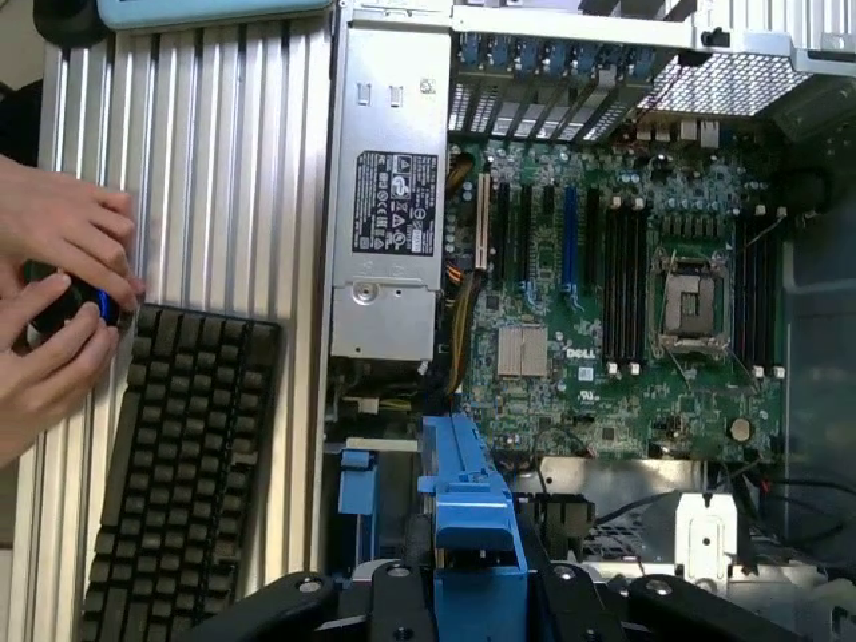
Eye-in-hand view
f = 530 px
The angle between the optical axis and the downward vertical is 4 deg.
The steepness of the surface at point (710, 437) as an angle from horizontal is 3 deg.
